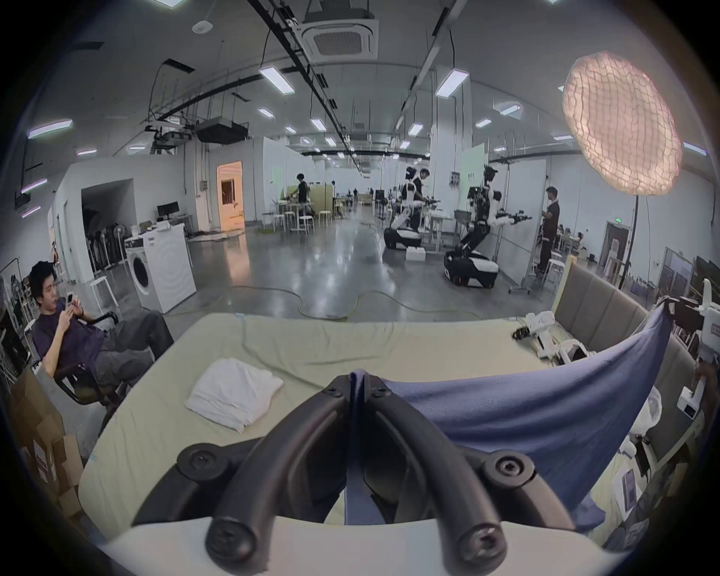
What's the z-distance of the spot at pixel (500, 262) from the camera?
2.98 m.

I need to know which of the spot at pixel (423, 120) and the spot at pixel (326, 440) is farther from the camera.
The spot at pixel (423, 120).

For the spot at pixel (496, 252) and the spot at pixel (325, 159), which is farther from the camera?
The spot at pixel (325, 159).

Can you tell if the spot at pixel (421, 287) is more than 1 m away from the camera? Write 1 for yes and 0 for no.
1

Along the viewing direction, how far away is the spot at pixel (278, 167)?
5.70 m.

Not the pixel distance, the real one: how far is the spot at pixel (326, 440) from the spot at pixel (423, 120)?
7.28 m.

